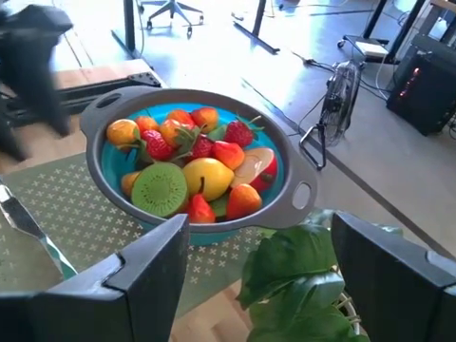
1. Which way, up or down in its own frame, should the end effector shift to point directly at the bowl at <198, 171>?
down
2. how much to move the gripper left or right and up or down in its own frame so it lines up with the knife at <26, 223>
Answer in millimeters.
left 212 mm and down 93 mm
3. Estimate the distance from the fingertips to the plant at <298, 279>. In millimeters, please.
~157 mm
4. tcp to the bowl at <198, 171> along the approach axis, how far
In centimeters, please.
~17.3 cm
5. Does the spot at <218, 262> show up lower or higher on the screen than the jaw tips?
lower
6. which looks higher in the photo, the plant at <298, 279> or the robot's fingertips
the robot's fingertips
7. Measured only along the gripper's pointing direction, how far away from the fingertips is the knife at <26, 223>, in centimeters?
~15.8 cm
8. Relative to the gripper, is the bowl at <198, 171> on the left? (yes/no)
yes
